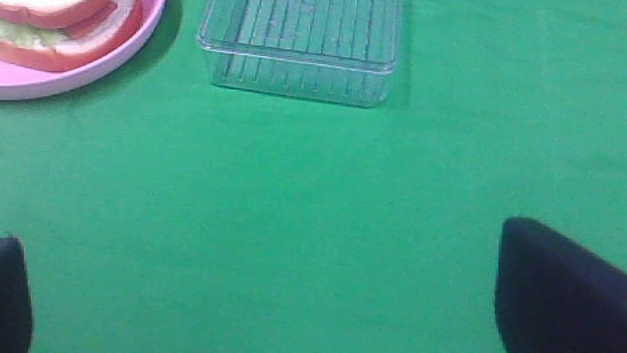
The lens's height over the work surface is 35.1 centimetres.
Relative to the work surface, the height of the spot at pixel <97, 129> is 0.0 centimetres.
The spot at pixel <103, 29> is 2.7 centimetres above the work surface.
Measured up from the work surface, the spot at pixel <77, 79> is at 1.9 centimetres.
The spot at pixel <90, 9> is 4.5 centimetres above the work surface.
